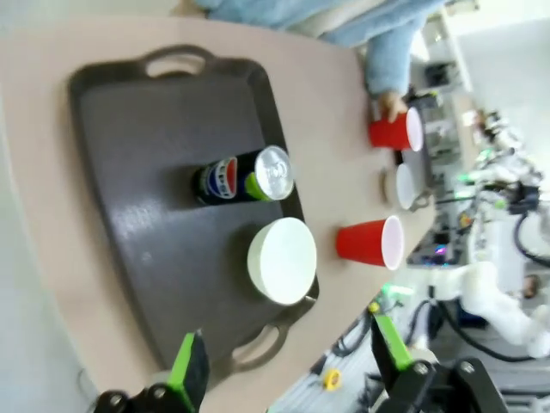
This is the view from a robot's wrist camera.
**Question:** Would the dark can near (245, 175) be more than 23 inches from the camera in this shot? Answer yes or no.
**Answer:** no

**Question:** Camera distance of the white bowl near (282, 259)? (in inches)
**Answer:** ~15 inches

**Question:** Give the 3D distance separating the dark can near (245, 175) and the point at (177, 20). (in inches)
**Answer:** ~10 inches

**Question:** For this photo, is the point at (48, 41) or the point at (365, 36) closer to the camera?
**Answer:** the point at (48, 41)

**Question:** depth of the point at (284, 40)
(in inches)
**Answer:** ~20 inches

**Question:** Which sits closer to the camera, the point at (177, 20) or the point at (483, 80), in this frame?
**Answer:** the point at (177, 20)

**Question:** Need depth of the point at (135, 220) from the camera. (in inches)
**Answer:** ~12 inches

